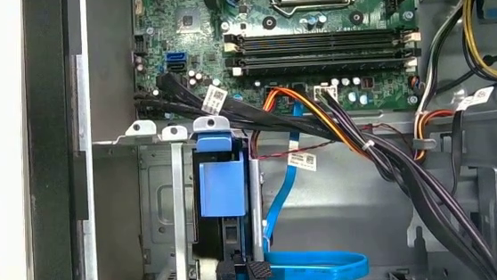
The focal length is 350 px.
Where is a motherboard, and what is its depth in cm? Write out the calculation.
Location: (248, 8)
Opposite edges: (134, 16), (415, 16)
Apparent size = 415 - 134 = 281 px
Actual size ~ 24.7 cm
Distance from the camera = focal length * actual size / apparent size = 350 * 24.7 / 281 = 30.8 cm
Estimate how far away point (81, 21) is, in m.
0.165
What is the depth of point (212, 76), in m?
0.313
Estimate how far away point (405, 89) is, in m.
0.304
